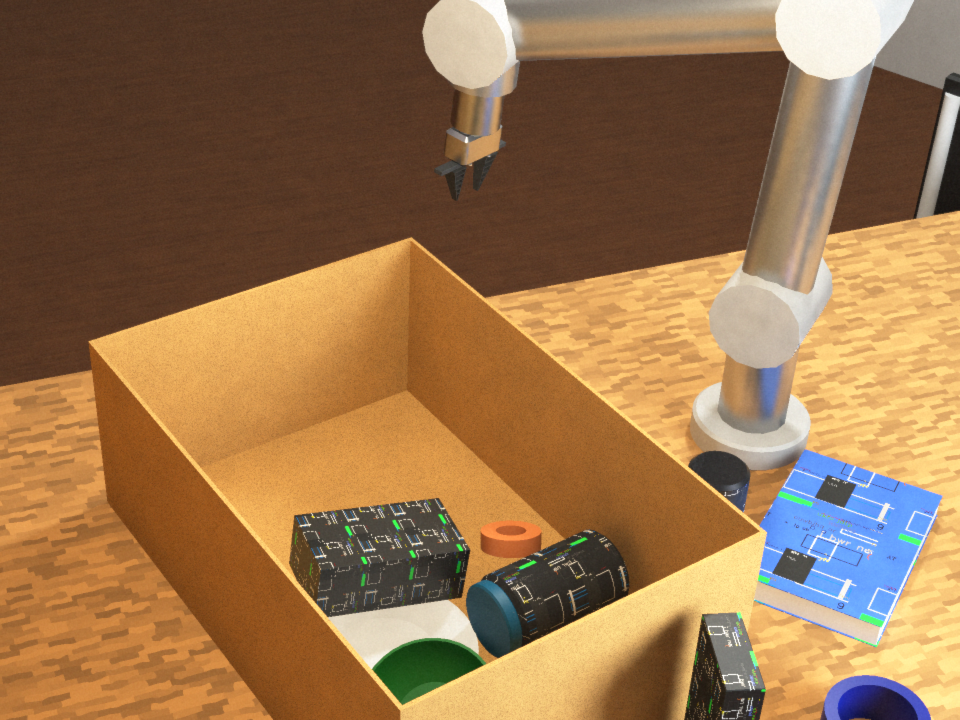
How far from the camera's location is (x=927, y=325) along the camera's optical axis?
2.191 meters

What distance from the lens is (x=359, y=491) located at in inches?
73.28

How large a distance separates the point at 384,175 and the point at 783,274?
7.777 feet

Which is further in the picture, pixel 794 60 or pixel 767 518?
pixel 767 518

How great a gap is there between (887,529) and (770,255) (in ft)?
1.080

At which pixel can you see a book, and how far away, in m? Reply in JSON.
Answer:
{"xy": [842, 545], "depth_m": 1.783}

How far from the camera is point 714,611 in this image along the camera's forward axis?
5.005 feet

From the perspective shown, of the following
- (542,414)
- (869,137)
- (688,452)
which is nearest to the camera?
(542,414)

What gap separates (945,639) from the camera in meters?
1.715

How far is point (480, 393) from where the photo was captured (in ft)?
6.127

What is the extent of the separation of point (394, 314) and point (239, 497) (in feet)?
0.935

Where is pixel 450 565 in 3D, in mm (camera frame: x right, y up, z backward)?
(-30, -210, -1678)

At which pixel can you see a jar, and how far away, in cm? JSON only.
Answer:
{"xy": [546, 591], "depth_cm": 162.4}

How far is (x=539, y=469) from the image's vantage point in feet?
5.938

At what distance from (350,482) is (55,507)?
0.329 meters

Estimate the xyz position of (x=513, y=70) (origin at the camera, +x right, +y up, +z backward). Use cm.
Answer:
(3.8, 33.1, -187.3)

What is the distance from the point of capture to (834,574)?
5.724 ft

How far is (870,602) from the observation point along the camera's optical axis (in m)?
1.712
